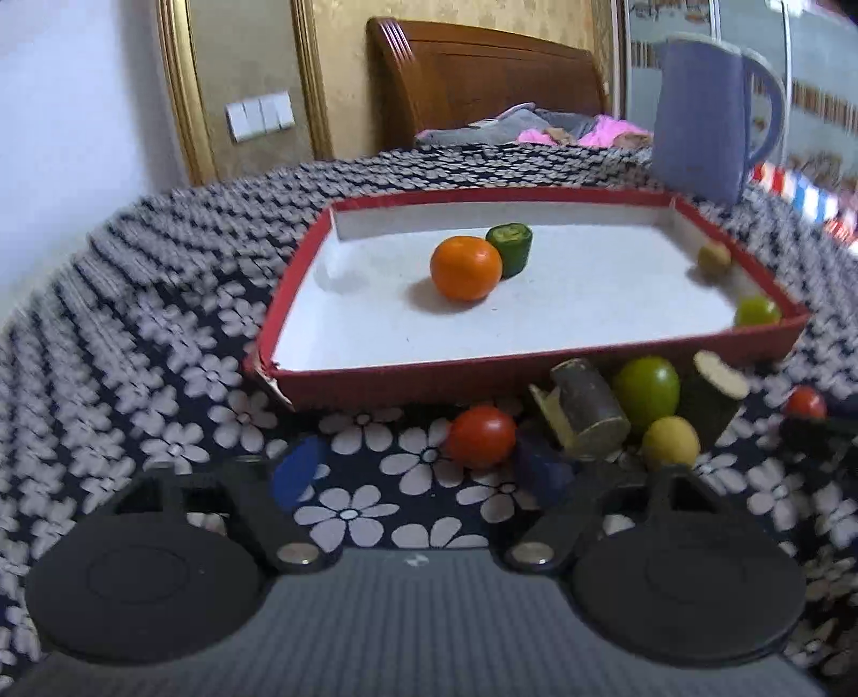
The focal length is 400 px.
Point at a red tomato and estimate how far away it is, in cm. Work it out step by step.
Location: (481, 439)
Edges: (473, 468), (491, 406)
Apparent span = sqrt((491 - 473)**2 + (468 - 406)**2) = 65 px
Actual span ~ 2.5 cm
Distance from the camera = focal length * actual span / apparent span = 400 * 2.5 / 65 = 15.4 cm
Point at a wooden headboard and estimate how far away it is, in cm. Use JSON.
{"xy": [439, 76], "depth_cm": 111.4}
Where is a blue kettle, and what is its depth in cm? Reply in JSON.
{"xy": [701, 139], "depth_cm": 37.5}
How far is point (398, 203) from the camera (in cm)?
30.9
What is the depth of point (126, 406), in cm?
19.5
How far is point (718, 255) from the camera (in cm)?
23.3
